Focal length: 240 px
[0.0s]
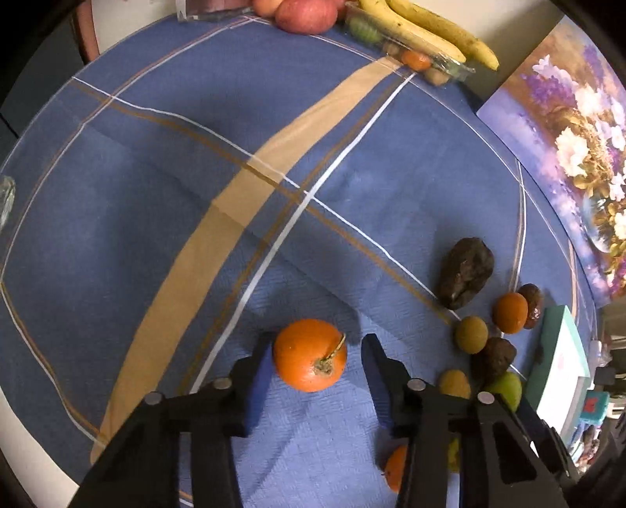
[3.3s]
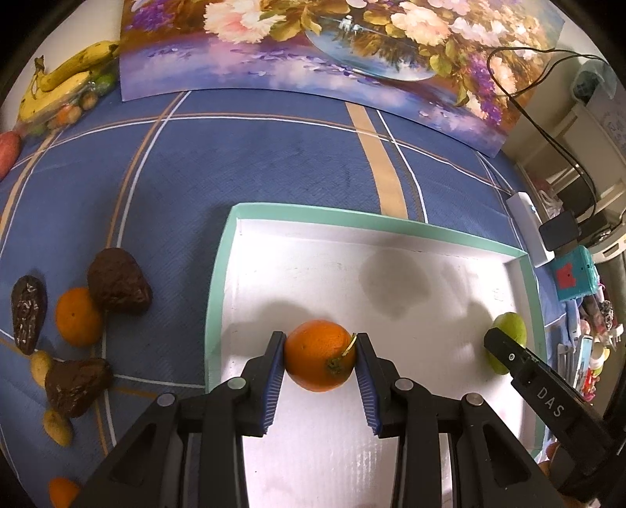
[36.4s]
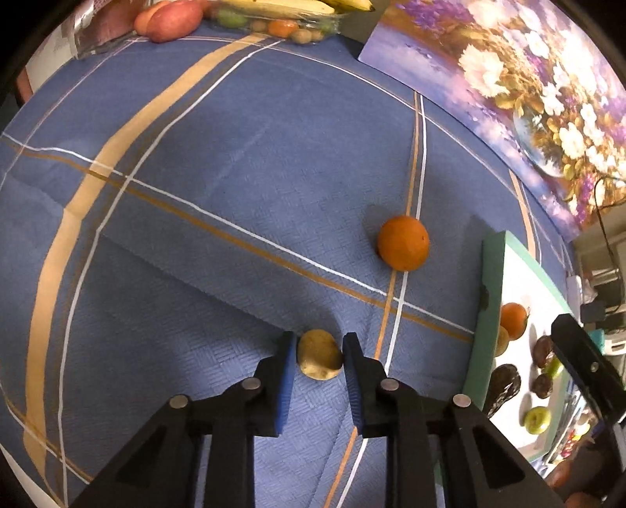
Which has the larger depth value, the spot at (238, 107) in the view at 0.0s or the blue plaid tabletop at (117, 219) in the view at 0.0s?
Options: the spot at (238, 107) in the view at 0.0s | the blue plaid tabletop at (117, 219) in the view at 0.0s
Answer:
the spot at (238, 107) in the view at 0.0s
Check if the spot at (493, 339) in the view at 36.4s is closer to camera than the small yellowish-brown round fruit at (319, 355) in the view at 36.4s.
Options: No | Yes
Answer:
No
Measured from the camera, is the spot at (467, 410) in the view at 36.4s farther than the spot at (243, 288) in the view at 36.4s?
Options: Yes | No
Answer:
No
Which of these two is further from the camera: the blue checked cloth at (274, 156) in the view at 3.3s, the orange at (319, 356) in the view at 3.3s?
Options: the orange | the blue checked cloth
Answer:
the blue checked cloth
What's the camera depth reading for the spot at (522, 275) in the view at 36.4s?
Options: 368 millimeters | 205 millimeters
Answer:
205 millimeters
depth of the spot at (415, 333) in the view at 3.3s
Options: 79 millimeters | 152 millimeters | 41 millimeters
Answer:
152 millimeters
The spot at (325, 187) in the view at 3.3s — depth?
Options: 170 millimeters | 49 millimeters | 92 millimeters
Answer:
170 millimeters
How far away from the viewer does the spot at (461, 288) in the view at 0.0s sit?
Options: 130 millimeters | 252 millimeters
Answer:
130 millimeters
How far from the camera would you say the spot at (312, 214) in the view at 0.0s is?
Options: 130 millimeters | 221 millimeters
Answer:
130 millimeters
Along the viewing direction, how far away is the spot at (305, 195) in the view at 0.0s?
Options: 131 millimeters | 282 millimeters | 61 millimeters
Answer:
131 millimeters
